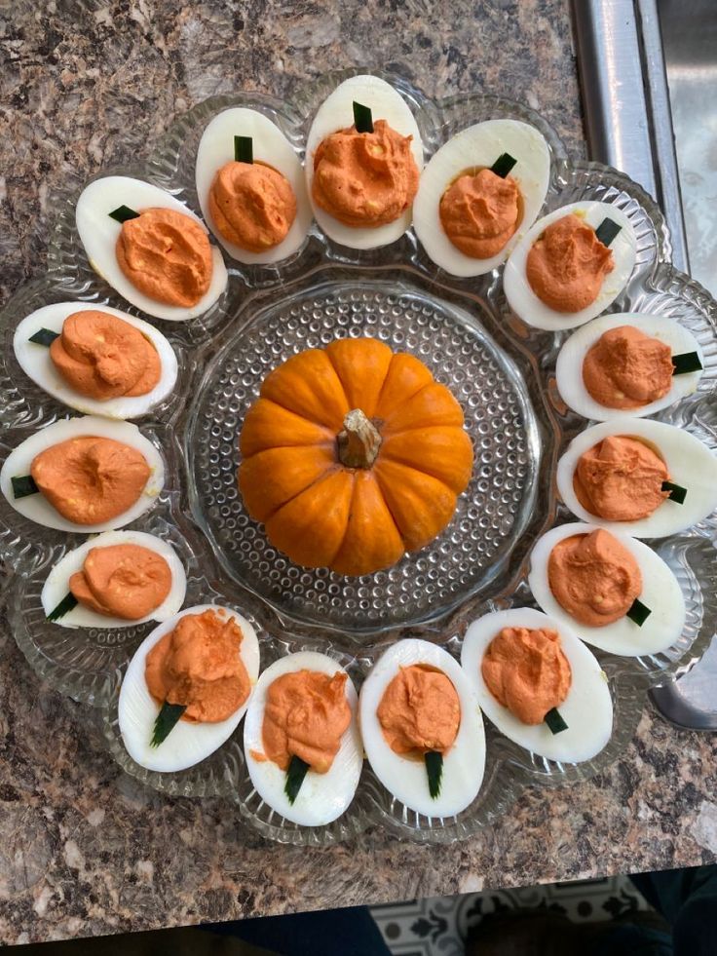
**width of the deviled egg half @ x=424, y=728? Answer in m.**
I'd say 0.037 metres.

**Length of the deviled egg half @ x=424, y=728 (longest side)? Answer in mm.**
I'd say 57 millimetres.

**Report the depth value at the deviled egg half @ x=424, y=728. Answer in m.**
Maybe 0.300 metres.

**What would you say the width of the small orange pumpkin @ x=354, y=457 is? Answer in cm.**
That'd be about 7.4 centimetres.

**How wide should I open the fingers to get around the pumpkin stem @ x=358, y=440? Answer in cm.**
Around 1.3 centimetres, I'd say.

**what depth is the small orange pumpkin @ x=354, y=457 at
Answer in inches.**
I'd estimate 11.8 inches.

